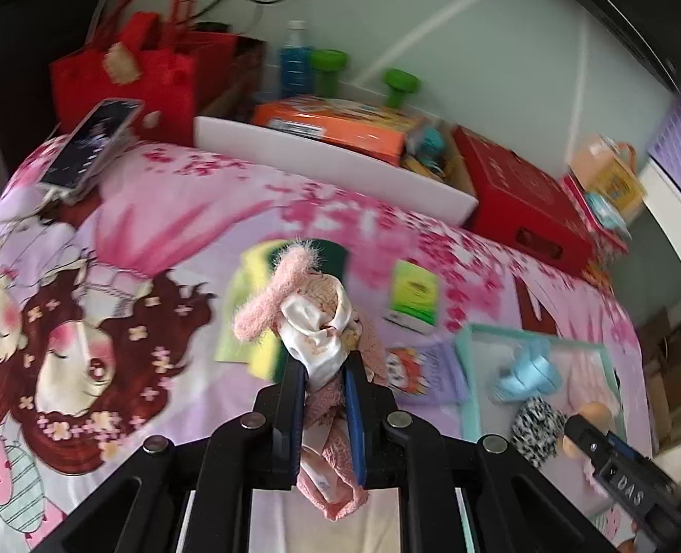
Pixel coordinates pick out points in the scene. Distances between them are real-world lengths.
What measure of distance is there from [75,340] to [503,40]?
0.805m

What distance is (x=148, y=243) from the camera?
0.253 m

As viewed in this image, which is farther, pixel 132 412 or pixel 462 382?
pixel 462 382

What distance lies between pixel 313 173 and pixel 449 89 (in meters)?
0.405

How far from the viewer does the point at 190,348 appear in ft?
0.701

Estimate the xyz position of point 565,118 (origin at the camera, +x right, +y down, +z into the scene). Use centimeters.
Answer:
(54.2, -37.3, 53.6)

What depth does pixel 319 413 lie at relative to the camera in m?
0.107

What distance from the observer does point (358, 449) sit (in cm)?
7.0

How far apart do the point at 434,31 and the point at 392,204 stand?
401 mm

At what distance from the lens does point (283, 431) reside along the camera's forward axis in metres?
0.071

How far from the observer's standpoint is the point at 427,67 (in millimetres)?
523

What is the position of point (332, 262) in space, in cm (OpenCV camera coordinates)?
(-0.5, -1.0, 21.4)

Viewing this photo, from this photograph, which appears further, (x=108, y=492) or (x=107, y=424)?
(x=107, y=424)

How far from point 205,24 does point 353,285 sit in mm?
583

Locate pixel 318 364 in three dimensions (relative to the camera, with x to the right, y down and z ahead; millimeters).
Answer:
(-8, 31, 107)

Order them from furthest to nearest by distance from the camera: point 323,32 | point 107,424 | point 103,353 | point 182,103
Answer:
point 323,32, point 182,103, point 103,353, point 107,424

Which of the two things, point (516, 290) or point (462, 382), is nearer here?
point (462, 382)

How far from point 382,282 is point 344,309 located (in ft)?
0.676

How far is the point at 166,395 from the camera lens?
7.37 inches

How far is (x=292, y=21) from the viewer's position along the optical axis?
43.6 centimetres

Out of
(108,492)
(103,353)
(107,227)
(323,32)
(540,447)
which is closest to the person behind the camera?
(108,492)

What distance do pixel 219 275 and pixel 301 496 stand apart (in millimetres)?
191

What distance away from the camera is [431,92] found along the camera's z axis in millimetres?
564
